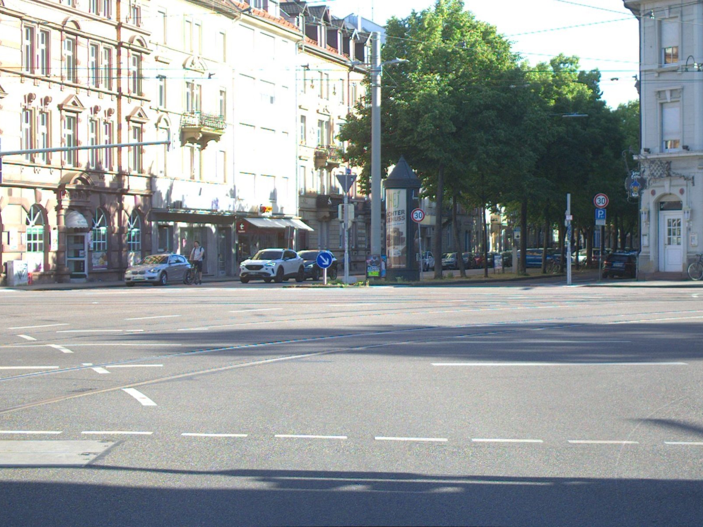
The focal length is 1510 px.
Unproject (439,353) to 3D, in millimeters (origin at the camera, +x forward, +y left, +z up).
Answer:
(18369, -1075, -1095)

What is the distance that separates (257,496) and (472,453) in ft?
7.50

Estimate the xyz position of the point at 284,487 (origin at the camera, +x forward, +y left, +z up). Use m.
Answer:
(8.93, 0.40, -1.32)

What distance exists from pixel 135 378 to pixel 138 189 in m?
59.5

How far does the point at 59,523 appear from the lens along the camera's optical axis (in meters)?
7.69

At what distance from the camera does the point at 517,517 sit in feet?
26.4

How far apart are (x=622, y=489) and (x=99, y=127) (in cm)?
6338

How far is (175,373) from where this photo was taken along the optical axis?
51.0ft

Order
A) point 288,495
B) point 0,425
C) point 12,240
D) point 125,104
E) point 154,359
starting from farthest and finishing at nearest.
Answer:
point 125,104
point 12,240
point 154,359
point 0,425
point 288,495

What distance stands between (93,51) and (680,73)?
1081 inches

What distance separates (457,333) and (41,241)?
151 ft

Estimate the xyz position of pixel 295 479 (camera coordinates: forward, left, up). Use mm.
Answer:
(9140, 337, -1302)

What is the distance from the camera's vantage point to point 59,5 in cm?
6678

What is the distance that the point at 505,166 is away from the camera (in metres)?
74.2

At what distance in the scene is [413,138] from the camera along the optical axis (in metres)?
68.4

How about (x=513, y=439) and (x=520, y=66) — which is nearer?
(x=513, y=439)

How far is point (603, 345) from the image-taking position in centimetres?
1992

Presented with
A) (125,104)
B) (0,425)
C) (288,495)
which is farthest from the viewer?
(125,104)

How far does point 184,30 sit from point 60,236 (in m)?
16.7

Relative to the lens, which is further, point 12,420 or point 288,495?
point 12,420

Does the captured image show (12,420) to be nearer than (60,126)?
Yes

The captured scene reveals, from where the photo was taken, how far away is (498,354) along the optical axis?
1848cm

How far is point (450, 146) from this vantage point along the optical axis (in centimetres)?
6743
